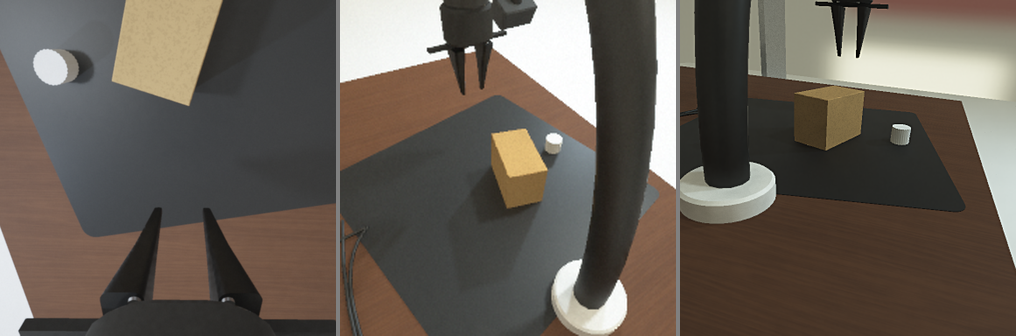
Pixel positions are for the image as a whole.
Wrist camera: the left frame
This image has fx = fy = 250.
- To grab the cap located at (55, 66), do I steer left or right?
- Confirmed: left.
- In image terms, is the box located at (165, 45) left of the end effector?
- yes
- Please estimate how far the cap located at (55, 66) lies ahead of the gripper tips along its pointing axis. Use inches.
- 3.6 in forward.
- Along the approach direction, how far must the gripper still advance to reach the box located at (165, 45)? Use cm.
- Still 4.2 cm.
